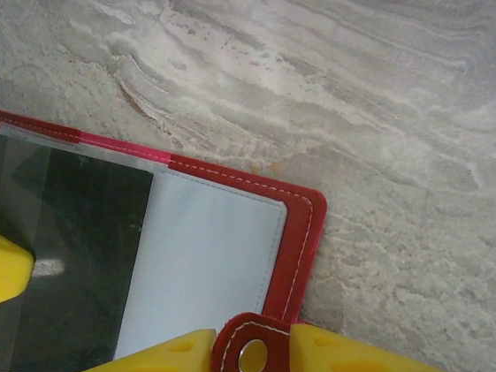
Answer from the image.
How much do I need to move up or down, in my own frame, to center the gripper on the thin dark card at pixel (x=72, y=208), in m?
Up by 0.023 meters.
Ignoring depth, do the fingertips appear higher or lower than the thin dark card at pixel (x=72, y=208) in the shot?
Lower.
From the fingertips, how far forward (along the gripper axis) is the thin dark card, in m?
About 0.039 meters.
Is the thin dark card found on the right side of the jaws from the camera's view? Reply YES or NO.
NO.
